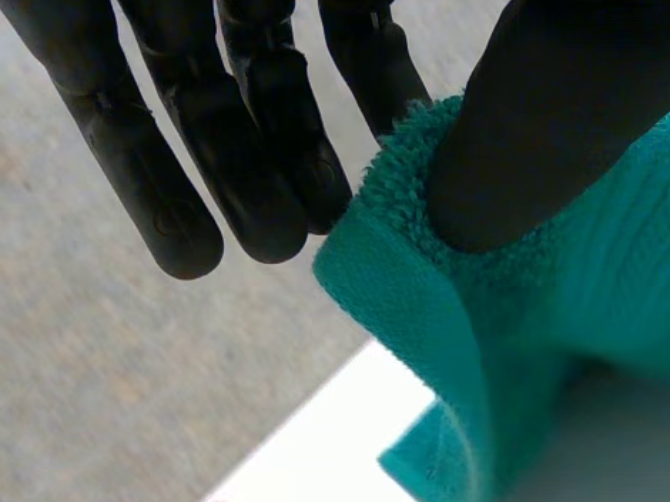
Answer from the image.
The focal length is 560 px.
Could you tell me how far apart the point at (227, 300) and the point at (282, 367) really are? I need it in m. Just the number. 0.100
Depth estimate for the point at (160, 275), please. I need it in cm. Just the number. 60.7
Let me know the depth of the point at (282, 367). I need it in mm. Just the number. 641
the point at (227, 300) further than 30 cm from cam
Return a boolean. True
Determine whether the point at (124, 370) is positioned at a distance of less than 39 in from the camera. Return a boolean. True
